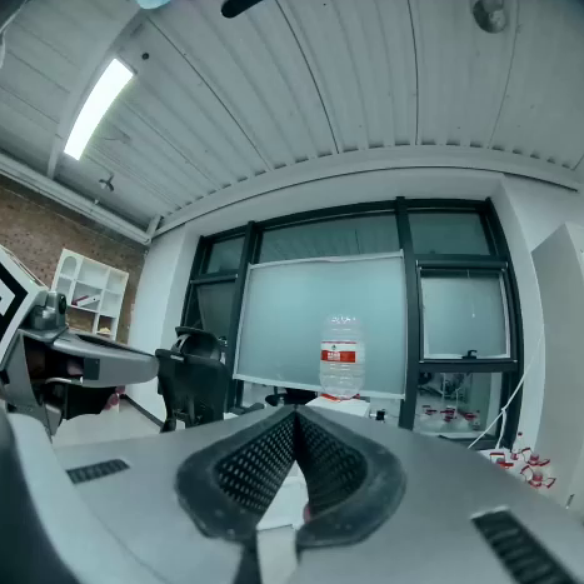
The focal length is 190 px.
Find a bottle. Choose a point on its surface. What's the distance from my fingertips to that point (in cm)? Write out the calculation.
Where the fingertips would meet: at (288, 398), depth ≈ 10.7 cm
Bottle: at (343, 343), depth ≈ 87.3 cm
Ahead = object depth − fingertip depth = 87.3 − 10.7 = 76.6 cm
Right of the fingertips ≈ 21.0 cm
Down from the fingertips ≈ 10.4 cm
Total distance = √(ahead² + right² + down²) = √(76.6² + 21.0² + 10.4²) = 80.1 cm
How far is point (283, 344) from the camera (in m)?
1.69
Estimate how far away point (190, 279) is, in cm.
221.9
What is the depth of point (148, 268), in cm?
232.3
